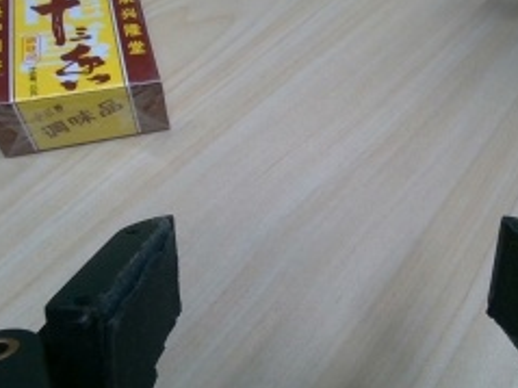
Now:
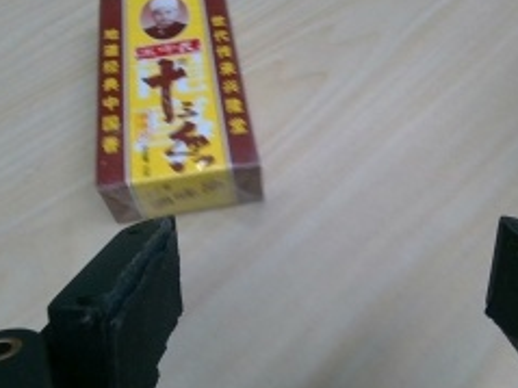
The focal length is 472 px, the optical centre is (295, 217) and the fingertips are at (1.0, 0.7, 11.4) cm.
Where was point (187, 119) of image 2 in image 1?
[80, 42]
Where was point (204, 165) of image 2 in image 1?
[99, 83]
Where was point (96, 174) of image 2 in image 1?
out of view
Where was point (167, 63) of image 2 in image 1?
out of view
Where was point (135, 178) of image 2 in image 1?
[20, 97]
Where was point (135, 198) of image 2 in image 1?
[22, 121]
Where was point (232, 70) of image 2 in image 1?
out of view
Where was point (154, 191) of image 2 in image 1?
[45, 114]
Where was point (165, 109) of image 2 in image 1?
[56, 33]
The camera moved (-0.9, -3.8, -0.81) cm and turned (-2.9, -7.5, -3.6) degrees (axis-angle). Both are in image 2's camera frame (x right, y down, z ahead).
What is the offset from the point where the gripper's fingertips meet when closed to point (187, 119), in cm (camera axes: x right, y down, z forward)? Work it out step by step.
Match in image 1: (80, 42)
Lens distortion: small
With the camera's turn undone = (80, 42) rotated by (2.9, 7.5, 3.6) degrees = (159, 12)
Parallax in y = 12 - 119 = -107 px
Pixels from centre = 12 - 217 = -205 px
Depth = (focal length × move down - pixels from centre × move ahead) / parallax = (472 × (-3.8) - (-205) × (-0.81)) / (-107) = (-1793.6 - 166.05) / (-107) = -1959.65 / (-107) = 18.3 cm
Right of the camera = (x - centre x) × depth / focal length = (187 - 295) × 18.3 / 472 = -4.2 cm
Down from the camera = (y - centre y) × depth / focal length = (119 - 217) × 18.3 / 472 = -3.8 cm
Offset = (right, down, depth) - fingertips = (-4.2, -3.8, 18.3) - (1.0, 0.7, 11.4) = (-5.2, -4.5, 6.9) cm
Between the fingers? no
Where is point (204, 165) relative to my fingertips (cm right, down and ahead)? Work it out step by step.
Match in image 1: (99, 83)
Lens distortion: small
With the camera's turn undone = (99, 83) rotated by (2.9, 7.5, 3.6) degrees = (175, 53)
Parallax in y = 53 - 165 = -112 px
Pixels from centre = 53 - 217 = -164 px
Depth = (focal length × move down - pixels from centre × move ahead) / parallax = (472 × (-3.8) - (-164) × (-0.81)) / (-112) = (-1793.6 - 132.84) / (-112) = -1926.44 / (-112) = 17.2 cm
Right of the camera = (x - centre x) × depth / focal length = (204 - 295) × 17.2 / 472 = -3.3 cm
Down from the camera = (y - centre y) × depth / focal length = (165 - 217) × 17.2 / 472 = -1.9 cm
Offset = (right, down, depth) - fingertips = (-3.3, -1.9, 17.2) - (1.0, 0.7, 11.4) = (-4.3, -2.6, 5.8) cm
Between the fingers? no
